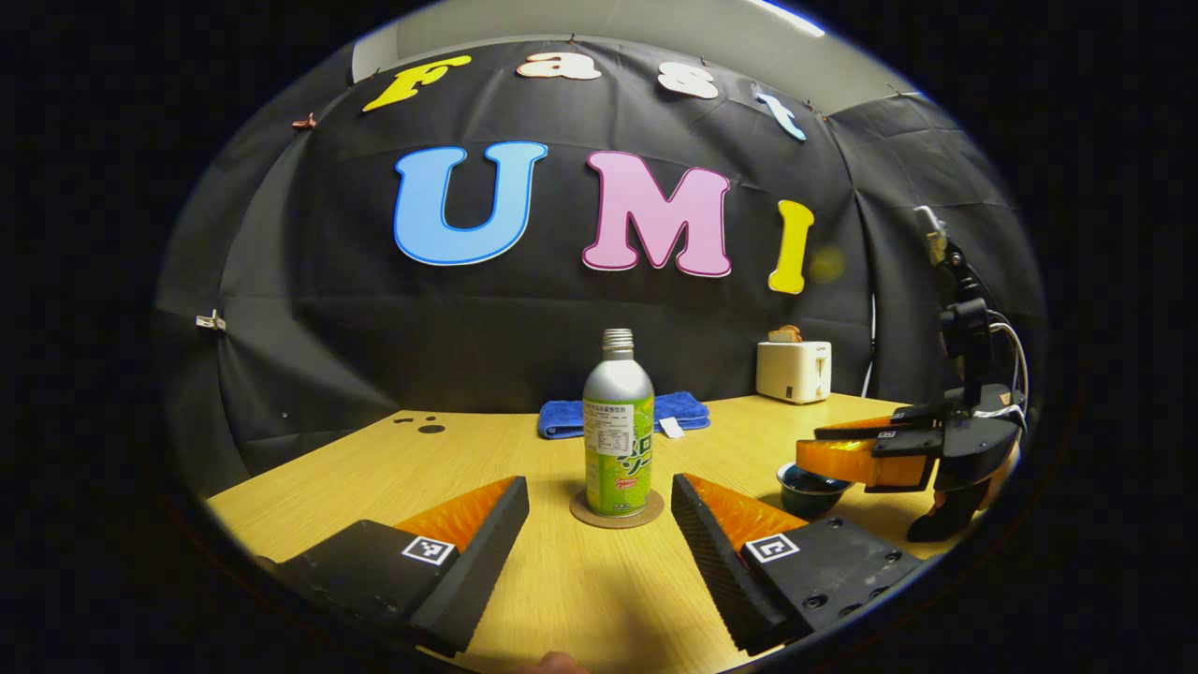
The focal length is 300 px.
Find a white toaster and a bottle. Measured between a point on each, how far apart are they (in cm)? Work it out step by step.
White toaster: at (792, 363), depth: about 67.8 cm
Bottle: at (618, 391), depth: about 25.5 cm
Offset across the image: about 50.2 cm
Depth offset = 67.8 - 25.5 = 42.3 cm
Distance = sqrt(offset across the image^2 + depth offset^2) = sqrt(50.2^2 + 42.3^2) = 65.6 cm
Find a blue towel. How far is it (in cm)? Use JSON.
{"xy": [559, 422], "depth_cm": 52.9}
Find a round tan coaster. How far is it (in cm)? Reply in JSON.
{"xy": [609, 522], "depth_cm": 24.8}
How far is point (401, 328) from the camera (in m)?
0.545
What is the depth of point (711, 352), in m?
0.734
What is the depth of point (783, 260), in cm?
73.0
